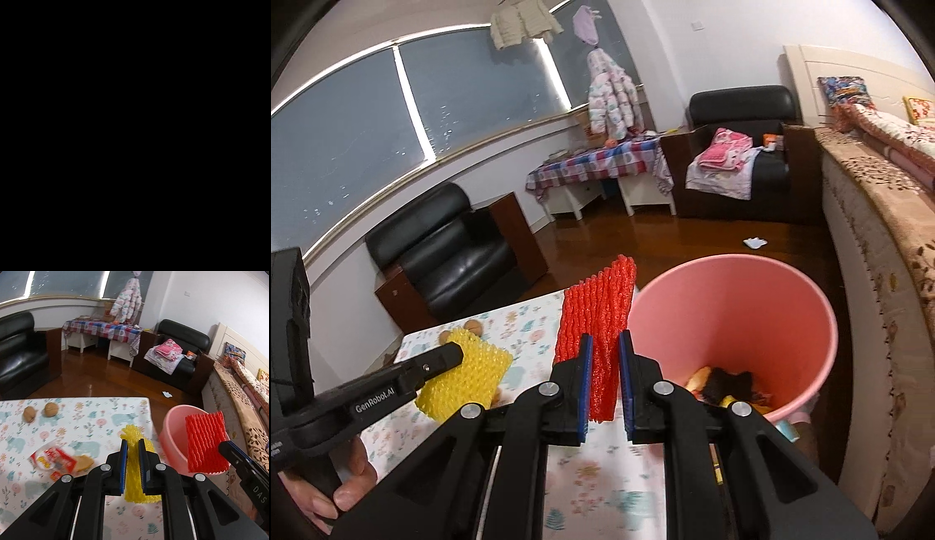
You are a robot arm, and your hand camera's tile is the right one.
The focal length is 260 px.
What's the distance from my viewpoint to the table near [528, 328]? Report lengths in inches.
14.4 in
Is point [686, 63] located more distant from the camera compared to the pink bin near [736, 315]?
Yes
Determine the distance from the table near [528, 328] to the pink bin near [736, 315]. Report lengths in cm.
30.4 cm
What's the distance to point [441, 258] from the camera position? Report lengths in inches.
52.3 in
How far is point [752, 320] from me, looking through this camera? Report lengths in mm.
312 mm
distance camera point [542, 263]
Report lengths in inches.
58.2 in
